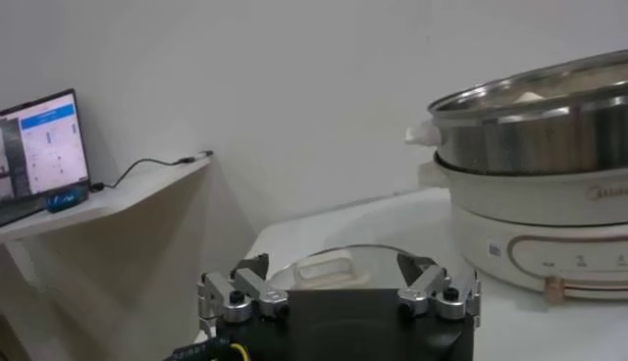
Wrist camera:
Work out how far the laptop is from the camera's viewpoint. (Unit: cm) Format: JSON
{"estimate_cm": 79.5}
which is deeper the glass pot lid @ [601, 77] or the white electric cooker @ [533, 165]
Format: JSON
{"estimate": "glass pot lid"}
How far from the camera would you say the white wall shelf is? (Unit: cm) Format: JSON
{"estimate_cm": 59.8}
